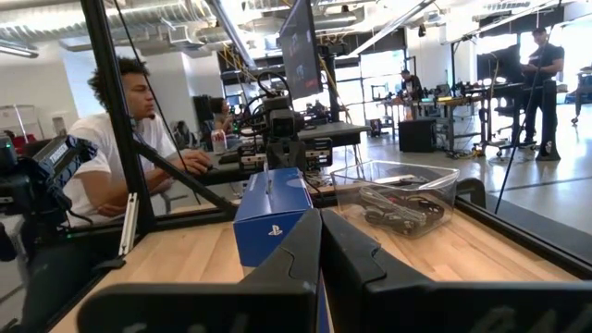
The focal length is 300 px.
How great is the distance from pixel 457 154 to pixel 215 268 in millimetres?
4666

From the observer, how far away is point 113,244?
74.3 cm

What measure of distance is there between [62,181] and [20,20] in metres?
4.47

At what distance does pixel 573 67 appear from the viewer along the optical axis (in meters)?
4.41

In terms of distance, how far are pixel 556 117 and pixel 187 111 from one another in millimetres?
5145

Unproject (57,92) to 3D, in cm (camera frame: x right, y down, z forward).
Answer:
(-343.7, -109.8, 431.1)

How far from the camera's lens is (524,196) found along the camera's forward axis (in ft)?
8.97

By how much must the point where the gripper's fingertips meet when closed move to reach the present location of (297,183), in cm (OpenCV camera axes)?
(-0.7, -0.2, 20.5)

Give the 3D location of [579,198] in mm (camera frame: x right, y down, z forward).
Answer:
(2452, 259, 2537)

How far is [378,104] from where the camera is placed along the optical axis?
5.12m

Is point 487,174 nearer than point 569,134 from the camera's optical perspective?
Yes

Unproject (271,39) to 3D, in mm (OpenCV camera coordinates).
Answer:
(-363, -2119, 4898)

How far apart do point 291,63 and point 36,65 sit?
4.73 meters

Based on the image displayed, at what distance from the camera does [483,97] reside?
159.62 inches

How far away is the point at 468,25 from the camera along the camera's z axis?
4949mm

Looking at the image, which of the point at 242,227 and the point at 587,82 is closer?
the point at 242,227

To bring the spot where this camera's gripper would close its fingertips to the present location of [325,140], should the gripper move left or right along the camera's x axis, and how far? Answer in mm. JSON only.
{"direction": "right", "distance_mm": 53}

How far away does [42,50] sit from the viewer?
4216 mm

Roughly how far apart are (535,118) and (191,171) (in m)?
4.51

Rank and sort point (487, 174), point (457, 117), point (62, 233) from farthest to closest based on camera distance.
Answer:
1. point (457, 117)
2. point (487, 174)
3. point (62, 233)

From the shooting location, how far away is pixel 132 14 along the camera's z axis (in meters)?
3.76

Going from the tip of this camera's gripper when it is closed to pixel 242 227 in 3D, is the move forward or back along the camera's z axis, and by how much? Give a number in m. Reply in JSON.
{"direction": "forward", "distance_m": 0.128}

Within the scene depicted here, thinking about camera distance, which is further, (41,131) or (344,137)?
(41,131)

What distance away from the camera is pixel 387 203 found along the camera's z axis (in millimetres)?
582

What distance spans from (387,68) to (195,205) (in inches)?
194.43

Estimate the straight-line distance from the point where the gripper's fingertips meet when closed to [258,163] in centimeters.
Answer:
47.5

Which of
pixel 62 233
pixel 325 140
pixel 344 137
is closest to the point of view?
pixel 325 140
